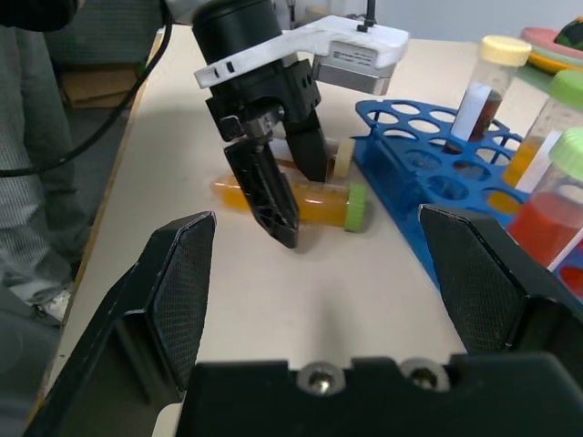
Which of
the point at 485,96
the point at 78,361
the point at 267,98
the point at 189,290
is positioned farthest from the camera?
the point at 485,96

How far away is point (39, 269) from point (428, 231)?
95.4 centimetres

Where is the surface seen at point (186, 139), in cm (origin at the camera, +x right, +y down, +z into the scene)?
(-9.0, -7.0, 32.2)

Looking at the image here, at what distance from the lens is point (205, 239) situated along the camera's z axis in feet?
0.310

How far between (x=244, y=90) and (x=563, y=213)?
163 mm

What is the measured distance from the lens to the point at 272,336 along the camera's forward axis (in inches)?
7.31

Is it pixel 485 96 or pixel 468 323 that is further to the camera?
pixel 485 96

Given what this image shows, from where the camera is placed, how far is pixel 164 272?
0.228 feet

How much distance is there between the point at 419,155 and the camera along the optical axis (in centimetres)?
26.6

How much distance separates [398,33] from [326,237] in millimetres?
127

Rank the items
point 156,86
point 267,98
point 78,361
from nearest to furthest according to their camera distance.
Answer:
point 78,361, point 267,98, point 156,86

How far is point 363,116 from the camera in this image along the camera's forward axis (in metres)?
0.299

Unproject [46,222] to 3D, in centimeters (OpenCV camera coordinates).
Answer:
(-56.4, 1.0, 83.6)

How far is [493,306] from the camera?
70 millimetres

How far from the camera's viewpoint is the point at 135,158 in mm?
296

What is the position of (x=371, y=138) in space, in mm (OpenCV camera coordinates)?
(71, -67, 306)

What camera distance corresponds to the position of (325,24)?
195 millimetres

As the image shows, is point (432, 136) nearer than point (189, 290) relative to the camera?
No

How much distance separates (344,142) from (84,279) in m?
0.208

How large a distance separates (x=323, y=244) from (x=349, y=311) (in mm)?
51

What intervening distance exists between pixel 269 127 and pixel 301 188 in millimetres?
71

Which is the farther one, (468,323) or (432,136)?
(432,136)

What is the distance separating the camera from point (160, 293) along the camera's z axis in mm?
66
